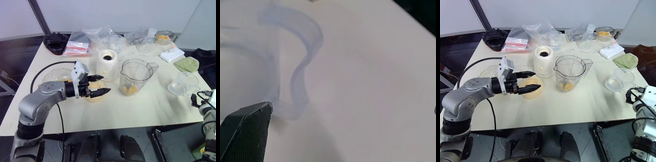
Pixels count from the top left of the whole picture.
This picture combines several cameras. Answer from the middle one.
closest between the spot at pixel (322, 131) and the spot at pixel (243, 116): the spot at pixel (243, 116)
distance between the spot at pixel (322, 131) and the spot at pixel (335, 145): 1.4 cm
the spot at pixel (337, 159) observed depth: 16.5 cm
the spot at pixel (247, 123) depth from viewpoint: 7.3 cm
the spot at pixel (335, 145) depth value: 17.2 cm
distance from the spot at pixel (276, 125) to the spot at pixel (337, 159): 5.0 cm
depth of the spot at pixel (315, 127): 17.7 cm
